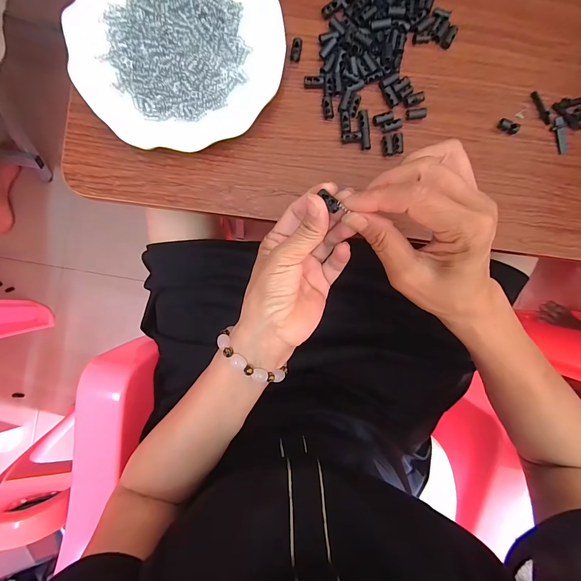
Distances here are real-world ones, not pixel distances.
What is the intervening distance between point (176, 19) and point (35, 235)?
30.42 inches

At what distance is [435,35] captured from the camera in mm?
313

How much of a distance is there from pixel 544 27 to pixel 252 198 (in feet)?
1.148

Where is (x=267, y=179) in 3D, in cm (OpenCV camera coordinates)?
(-2.2, -10.8, 31.1)

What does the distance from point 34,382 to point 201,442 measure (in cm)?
76.4

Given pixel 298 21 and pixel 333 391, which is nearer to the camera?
pixel 298 21

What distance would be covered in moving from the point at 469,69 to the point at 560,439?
35.5 centimetres

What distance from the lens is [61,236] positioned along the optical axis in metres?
0.790

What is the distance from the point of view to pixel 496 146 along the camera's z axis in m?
0.320

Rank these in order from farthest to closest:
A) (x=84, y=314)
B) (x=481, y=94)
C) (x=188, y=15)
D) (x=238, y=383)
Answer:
(x=84, y=314) > (x=481, y=94) > (x=188, y=15) > (x=238, y=383)

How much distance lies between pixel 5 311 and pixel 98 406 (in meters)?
0.552

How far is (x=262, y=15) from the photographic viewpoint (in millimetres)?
289

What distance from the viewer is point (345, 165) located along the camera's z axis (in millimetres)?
314

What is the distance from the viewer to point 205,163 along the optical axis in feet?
1.008

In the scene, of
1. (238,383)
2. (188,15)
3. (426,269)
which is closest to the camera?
(426,269)

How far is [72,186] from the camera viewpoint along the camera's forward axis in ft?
0.988

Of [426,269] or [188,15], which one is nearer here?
[426,269]

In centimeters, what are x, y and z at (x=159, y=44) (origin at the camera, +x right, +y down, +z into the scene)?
(-11.9, -22.2, 28.9)

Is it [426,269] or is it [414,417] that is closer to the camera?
[426,269]

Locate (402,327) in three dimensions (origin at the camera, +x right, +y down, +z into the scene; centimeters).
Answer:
(14.4, 4.7, 41.1)

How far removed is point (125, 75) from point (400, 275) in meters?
0.299

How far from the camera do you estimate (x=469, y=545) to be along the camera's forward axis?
0.216 metres

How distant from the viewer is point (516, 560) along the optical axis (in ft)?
0.792
